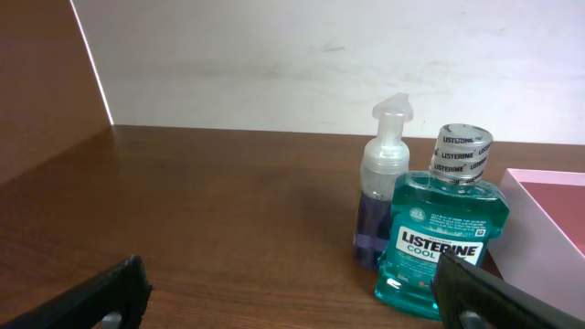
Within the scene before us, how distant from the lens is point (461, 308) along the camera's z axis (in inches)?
3.21

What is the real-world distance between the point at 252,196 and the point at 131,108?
1.465 ft

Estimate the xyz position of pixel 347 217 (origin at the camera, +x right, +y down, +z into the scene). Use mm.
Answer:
(72, 70, 394)

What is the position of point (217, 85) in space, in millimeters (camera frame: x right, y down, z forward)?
(-162, -170, 631)

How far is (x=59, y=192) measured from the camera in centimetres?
46.8

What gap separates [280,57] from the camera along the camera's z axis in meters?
0.581

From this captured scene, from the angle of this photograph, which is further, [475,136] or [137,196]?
[137,196]

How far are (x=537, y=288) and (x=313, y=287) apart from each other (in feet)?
0.634

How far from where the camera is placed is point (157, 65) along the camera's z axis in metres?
0.632

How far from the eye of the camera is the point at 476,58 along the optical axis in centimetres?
52.0

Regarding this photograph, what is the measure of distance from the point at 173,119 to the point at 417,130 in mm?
540

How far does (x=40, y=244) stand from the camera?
0.366 meters

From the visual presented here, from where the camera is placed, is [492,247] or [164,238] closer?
[492,247]

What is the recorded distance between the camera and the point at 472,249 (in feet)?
0.708

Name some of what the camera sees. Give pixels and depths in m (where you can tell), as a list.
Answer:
- clear pump bottle (384, 184)
- teal mouthwash bottle (443, 238): 0.218 m

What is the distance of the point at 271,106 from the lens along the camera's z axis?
0.633m

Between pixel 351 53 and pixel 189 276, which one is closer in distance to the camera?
pixel 189 276
